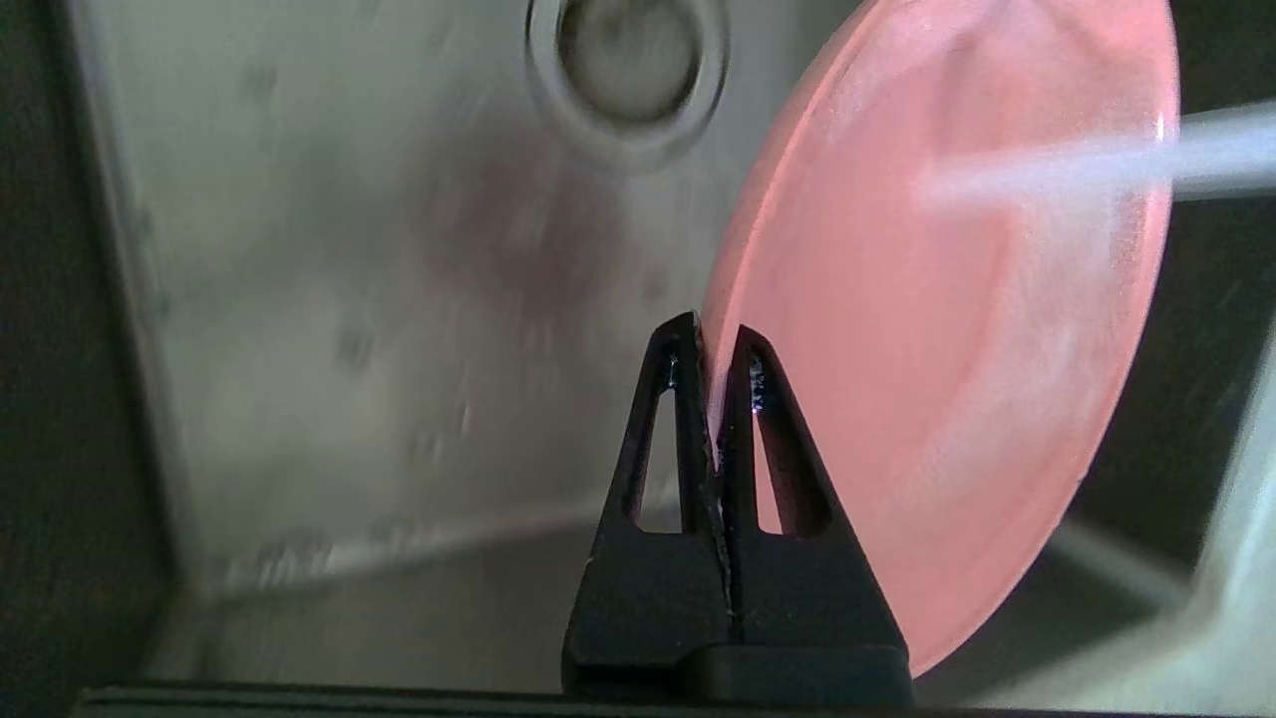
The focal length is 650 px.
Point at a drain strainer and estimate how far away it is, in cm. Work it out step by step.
Location: (626, 56)
Endpoints: (533, 82), (722, 82)
Apparent span = 722 - 533 = 189 px
Real span ≈ 10.5 cm
Depth = focal length × real span / apparent span = 650 × 10.5 / 189 = 36.1 cm
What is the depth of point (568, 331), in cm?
37.1
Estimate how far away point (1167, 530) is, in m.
0.36
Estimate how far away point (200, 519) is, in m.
0.30
